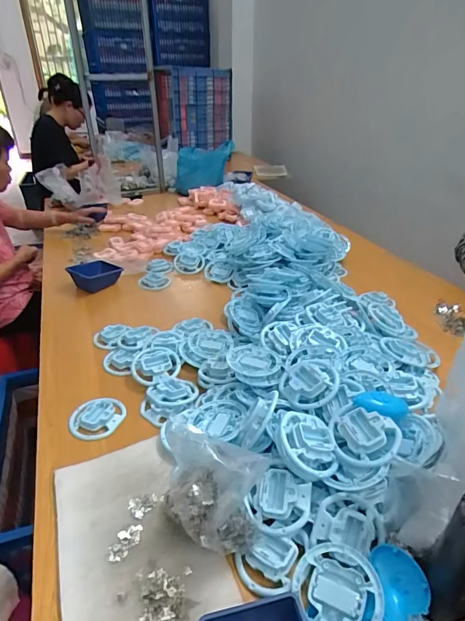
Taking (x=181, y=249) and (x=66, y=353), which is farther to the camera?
(x=181, y=249)

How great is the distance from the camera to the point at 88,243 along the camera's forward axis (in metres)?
1.465

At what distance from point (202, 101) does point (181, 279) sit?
178.1cm

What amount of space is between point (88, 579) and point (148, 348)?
0.449 meters

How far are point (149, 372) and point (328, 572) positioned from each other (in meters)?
0.471

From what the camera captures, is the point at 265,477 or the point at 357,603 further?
the point at 265,477

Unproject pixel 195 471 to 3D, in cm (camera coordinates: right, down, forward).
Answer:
(-5.4, 23.7, 57.6)

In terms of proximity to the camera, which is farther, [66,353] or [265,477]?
[66,353]

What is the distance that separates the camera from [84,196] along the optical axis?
172.5 cm

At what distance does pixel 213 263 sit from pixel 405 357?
26.11 inches

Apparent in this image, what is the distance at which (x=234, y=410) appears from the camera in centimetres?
69.8

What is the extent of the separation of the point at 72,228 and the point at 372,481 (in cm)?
145.7

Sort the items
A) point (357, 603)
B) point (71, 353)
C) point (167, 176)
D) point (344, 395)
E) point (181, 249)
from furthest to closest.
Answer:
point (167, 176), point (181, 249), point (71, 353), point (344, 395), point (357, 603)

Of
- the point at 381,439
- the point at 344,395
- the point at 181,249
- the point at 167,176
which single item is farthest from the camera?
the point at 167,176

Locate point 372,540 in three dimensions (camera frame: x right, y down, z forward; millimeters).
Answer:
(186, 305, 522)

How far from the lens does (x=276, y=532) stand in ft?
1.751

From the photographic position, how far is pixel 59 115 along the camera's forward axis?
96.14 inches

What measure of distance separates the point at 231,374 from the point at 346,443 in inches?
10.43

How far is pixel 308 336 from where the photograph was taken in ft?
2.536

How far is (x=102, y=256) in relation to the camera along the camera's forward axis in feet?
4.393

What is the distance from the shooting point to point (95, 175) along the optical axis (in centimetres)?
176.9

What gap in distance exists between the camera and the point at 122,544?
54.4cm

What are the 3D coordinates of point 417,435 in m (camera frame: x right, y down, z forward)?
(0.281, 0.190, 0.595)
